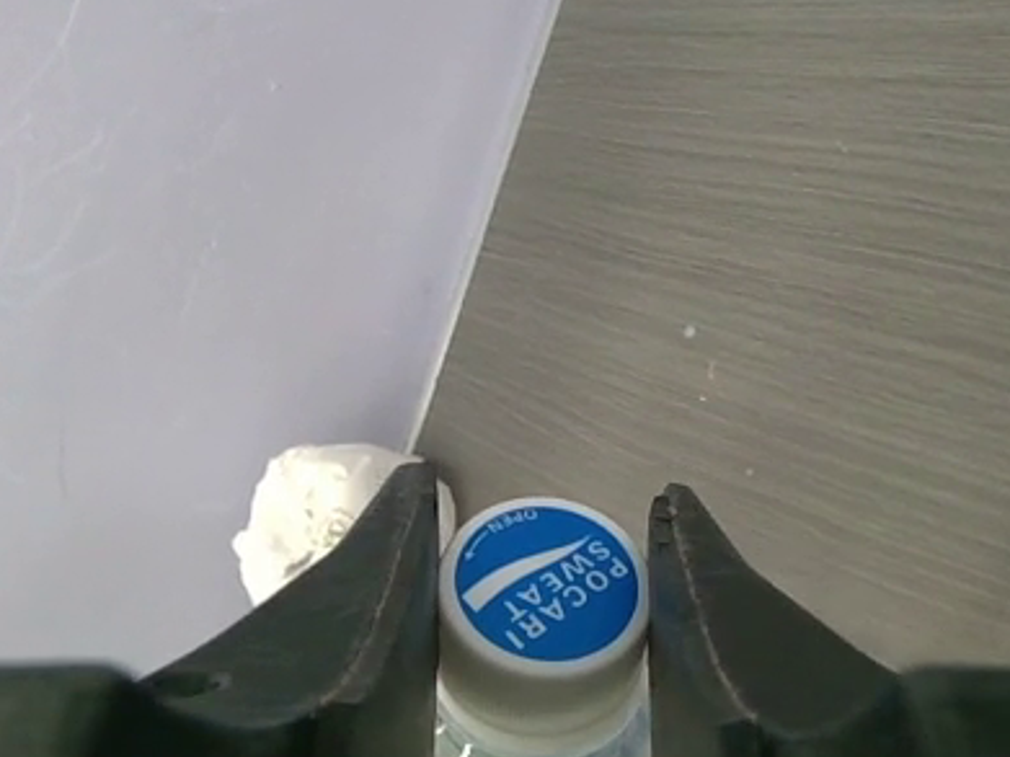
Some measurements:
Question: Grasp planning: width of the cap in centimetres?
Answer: about 2.5 centimetres

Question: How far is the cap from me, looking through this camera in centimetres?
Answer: about 12.8 centimetres

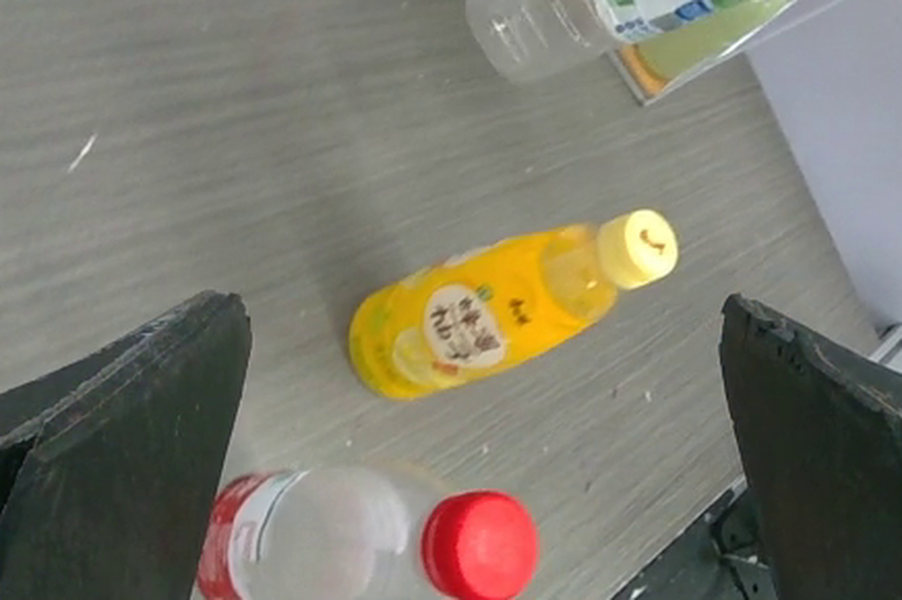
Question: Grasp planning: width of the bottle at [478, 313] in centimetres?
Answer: about 5.6 centimetres

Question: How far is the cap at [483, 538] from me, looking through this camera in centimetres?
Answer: about 23.4 centimetres

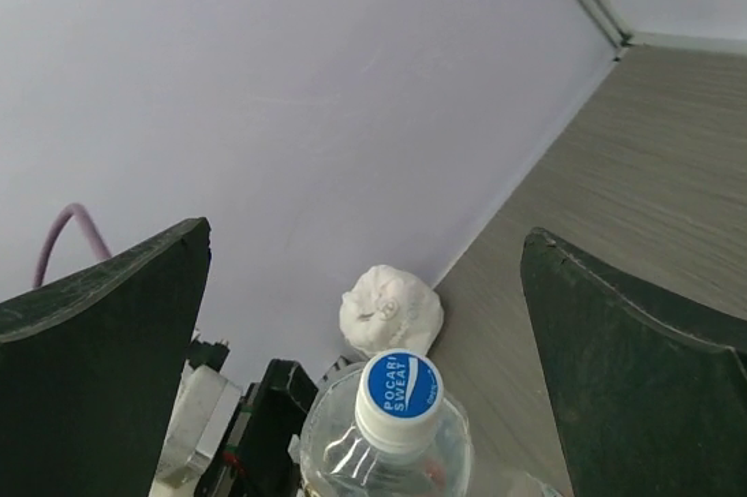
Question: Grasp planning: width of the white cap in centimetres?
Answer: about 2.8 centimetres

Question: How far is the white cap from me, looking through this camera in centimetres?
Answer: about 18.1 centimetres

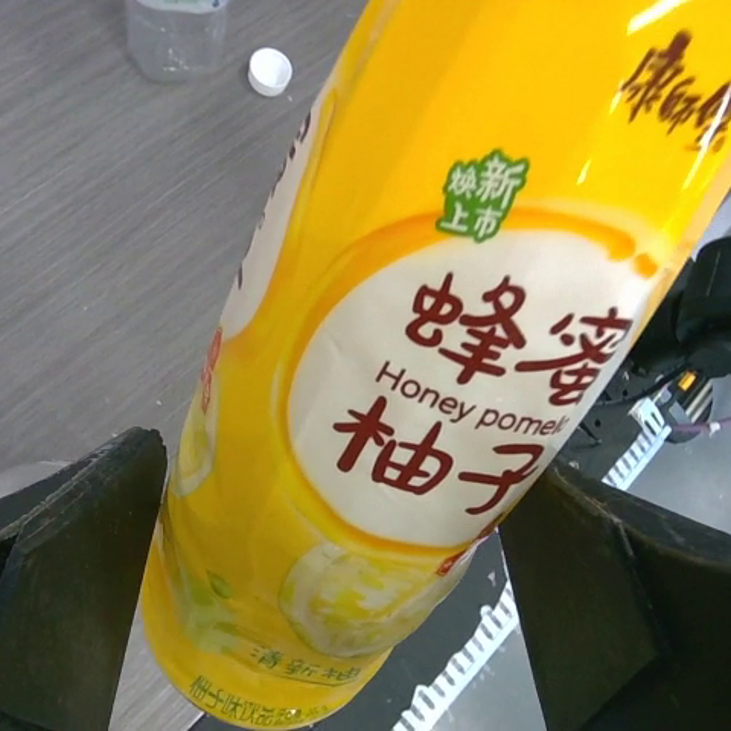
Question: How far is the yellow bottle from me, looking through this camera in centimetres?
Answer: about 6.0 centimetres

